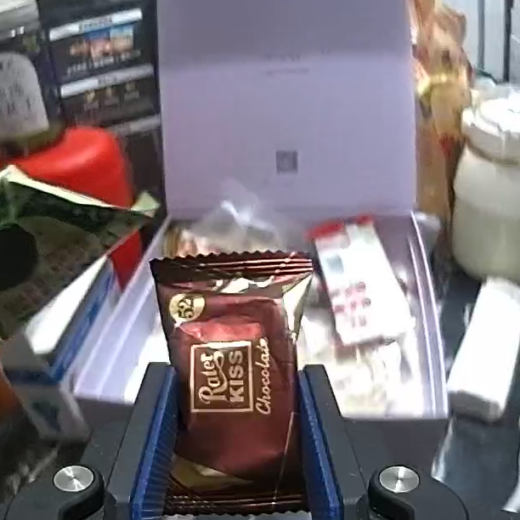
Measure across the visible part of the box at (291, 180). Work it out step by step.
Real size ≈ 22.1 cm
Opposite edges: (166, 191), (416, 170)
Size in pixels = √((416 − 166)² + (191 − 170)²) = 251 px
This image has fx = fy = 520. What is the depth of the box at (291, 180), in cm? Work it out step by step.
Distance from the camera = focal length × real size / size in pixels = 520 × 22.1 / 251 = 45.8 cm
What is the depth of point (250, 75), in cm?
43.5
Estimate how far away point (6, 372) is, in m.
0.306
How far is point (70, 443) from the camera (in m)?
0.335
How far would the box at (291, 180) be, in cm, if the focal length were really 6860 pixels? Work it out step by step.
Distance from the camera = focal length × real size / size in pixels = 6860 × 22.1 / 251 = 604.0 cm
